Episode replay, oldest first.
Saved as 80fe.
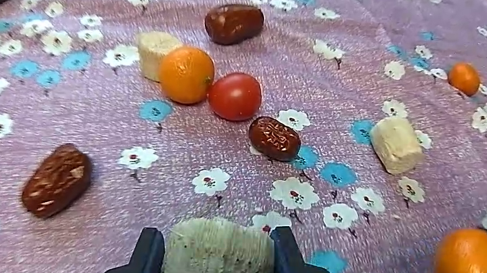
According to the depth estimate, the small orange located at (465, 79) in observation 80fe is 27.3 centimetres from the camera.
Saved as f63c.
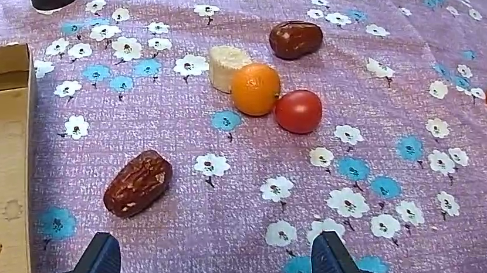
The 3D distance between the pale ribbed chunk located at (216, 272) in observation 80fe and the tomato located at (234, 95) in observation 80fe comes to 13.6 centimetres.
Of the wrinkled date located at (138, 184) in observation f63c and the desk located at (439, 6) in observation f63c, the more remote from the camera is the desk.
